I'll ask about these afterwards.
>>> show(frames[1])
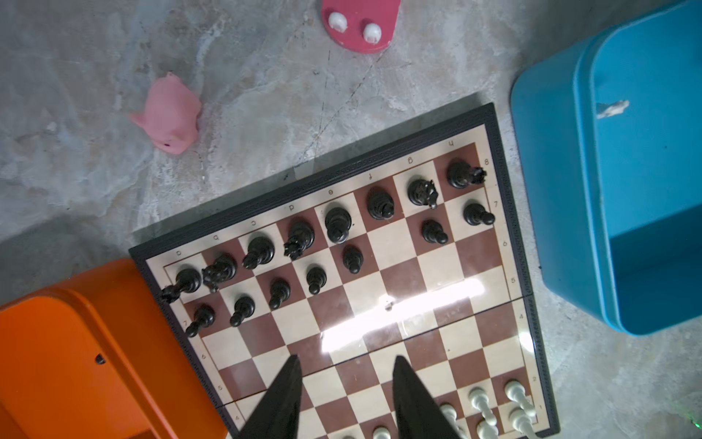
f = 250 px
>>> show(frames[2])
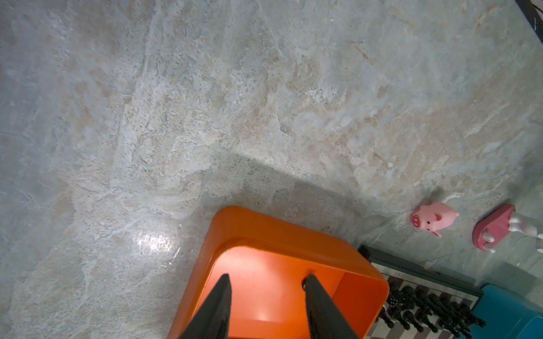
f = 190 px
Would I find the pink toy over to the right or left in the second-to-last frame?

Left

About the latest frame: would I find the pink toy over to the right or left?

Right

